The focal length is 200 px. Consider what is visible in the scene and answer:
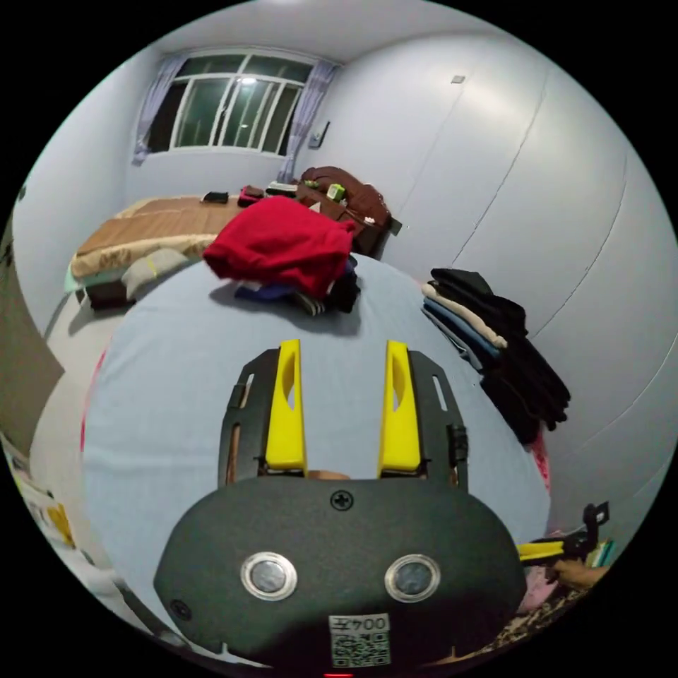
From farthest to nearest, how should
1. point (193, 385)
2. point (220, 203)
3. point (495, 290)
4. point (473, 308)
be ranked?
point (220, 203) > point (495, 290) > point (473, 308) > point (193, 385)

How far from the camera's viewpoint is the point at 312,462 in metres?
0.275

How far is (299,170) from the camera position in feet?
8.099

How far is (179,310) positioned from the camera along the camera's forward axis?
35.9 cm

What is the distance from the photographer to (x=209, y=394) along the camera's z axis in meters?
0.284

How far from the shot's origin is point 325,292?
0.447 m

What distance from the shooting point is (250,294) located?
44.8 centimetres

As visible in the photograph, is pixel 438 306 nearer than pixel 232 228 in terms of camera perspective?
No

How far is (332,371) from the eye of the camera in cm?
40.9

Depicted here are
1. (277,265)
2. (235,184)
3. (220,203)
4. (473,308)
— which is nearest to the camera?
(277,265)

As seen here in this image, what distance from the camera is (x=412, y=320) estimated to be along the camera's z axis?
664 millimetres

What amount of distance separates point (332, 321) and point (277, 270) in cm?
18.8

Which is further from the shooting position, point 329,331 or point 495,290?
point 495,290

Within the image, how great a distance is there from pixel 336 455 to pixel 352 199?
1964mm

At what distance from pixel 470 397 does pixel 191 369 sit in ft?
2.284

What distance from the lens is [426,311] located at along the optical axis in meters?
0.730

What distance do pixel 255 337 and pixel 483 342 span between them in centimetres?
69.0

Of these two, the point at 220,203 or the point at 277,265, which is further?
the point at 220,203

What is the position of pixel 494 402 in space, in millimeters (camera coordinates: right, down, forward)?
(503, 184, 537)

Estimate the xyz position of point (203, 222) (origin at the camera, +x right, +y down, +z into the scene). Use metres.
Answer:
(-1.212, -1.085, 1.276)

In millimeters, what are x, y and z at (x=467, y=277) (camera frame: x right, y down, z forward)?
(496, -279, 672)

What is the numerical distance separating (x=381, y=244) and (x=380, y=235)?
7.8 centimetres

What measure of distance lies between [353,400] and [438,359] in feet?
1.125
